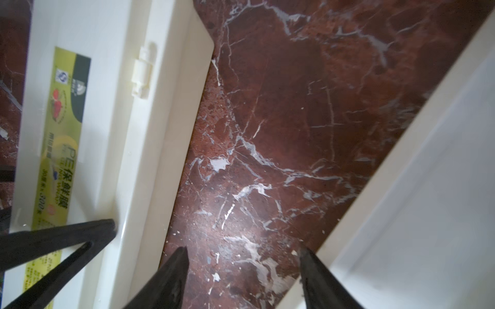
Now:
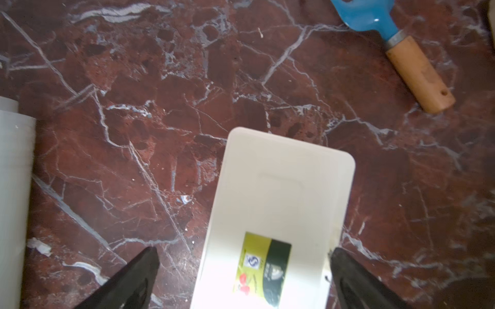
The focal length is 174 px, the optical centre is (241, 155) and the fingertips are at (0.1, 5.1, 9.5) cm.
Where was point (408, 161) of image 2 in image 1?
[319, 55]
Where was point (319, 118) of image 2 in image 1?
[222, 4]
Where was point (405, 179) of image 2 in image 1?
[312, 78]
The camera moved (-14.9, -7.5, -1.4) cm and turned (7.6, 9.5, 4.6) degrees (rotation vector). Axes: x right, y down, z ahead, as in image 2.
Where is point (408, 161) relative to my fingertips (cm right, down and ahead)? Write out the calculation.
Match in image 1: (319, 55)
Lens distortion: small
With the camera's turn undone = (319, 55) rotated by (-7.6, -9.5, -4.6) degrees = (276, 84)
Disparity in x = 276 − 408 = -132 px
Pixels from centre = 276 − 241 = 35 px
Depth = (focal length × move right − pixels from centre × move ahead) ÷ disparity = (174 × (-14.9) − 35 × (-1.4)) ÷ (-132) = (-2592.6 − (-49)) ÷ (-132) = -2543.6 ÷ (-132) = 19.3 cm
Right of the camera = (x − centre x) × depth ÷ focal length = (408 − 241) × 19.3 ÷ 174 = 18.5 cm
Down from the camera = (y − centre y) × depth ÷ focal length = (161 − 155) × 19.3 ÷ 174 = 0.7 cm
Offset = (right, down, depth) − fingertips = (18.5, 0.7, 19.3) − (0.1, 5.1, 9.5) = (18.4, -4.4, 9.8) cm
Between the fingers? no
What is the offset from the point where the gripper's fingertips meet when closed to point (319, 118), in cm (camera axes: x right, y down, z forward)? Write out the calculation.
Match in image 1: (222, 4)
Lens distortion: small
With the camera's turn undone = (222, 4) rotated by (-7.6, -9.5, -4.6) degrees = (185, 39)
Disparity in x = 185 − 319 = -134 px
Pixels from centre = 185 − 241 = -56 px
Depth = (focal length × move right − pixels from centre × move ahead) ÷ disparity = (174 × (-14.9) − (-56) × (-1.4)) ÷ (-134) = (-2592.6 − 78.4) ÷ (-134) = -2671 ÷ (-134) = 19.9 cm
Right of the camera ≈ 8.9 cm
Down from the camera ≈ -4.0 cm
Offset = (right, down, depth) − fingertips = (8.9, -4.0, 19.9) − (0.1, 5.1, 9.5) = (8.8, -9.1, 10.4) cm
Between the fingers? no
